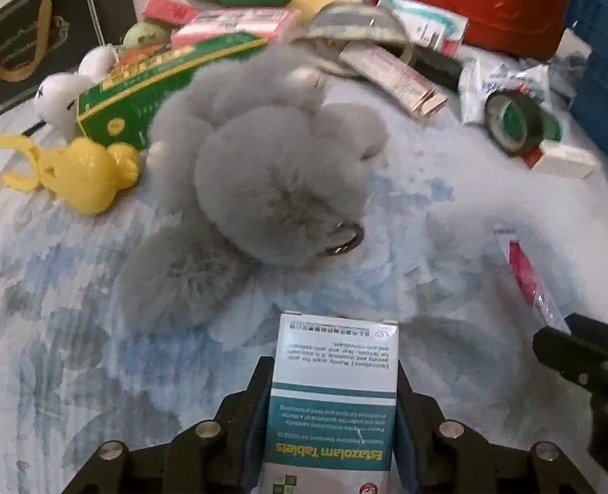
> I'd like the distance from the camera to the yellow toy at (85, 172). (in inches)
About 6.4 inches
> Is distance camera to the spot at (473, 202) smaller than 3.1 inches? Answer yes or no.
No
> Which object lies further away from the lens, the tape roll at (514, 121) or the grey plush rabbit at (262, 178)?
The tape roll
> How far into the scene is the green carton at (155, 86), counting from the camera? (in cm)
About 19.2 centimetres
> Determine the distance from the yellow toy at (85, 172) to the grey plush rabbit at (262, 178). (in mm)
About 123 millimetres
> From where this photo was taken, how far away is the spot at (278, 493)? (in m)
About 0.074 metres
